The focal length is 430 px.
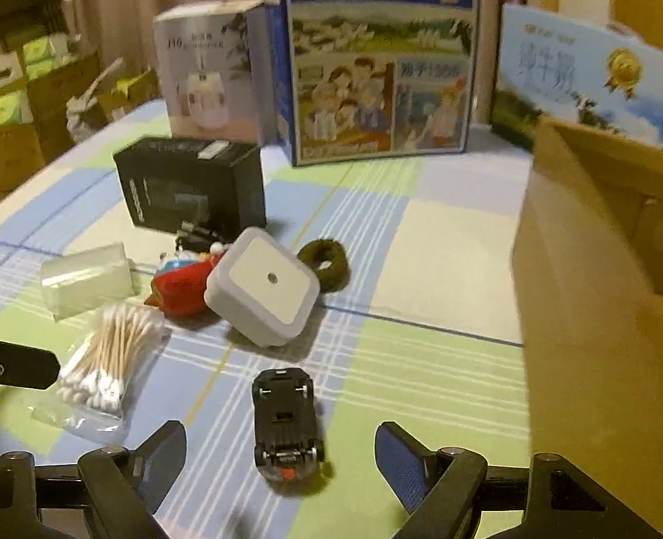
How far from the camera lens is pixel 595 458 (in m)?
0.129

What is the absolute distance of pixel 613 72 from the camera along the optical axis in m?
0.379

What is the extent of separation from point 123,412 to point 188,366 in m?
0.051

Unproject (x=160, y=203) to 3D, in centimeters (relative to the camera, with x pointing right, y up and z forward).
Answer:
(-14.6, 6.0, 35.7)

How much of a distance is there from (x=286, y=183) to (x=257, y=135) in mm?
104

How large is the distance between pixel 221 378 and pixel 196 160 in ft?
0.555

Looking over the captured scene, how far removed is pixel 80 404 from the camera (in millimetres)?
220

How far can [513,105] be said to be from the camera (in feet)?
1.784

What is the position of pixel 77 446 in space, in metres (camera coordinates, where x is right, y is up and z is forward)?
(-0.142, -0.098, 0.203)

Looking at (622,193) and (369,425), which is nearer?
(369,425)

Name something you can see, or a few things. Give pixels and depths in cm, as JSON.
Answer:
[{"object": "rounded white plug", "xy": [264, 295], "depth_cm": 25.6}, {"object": "glossy black toy car", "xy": [285, 424], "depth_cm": 20.3}, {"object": "open brown cardboard box", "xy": [590, 295], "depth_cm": 16.4}]

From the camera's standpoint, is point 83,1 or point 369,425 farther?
point 83,1

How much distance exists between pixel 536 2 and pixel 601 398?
4.334ft

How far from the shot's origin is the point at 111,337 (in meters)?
0.249

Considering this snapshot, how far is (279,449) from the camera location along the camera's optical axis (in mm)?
191

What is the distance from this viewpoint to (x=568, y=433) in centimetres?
16.3

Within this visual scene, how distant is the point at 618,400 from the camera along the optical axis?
12.2cm

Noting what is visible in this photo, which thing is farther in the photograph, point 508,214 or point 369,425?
point 508,214
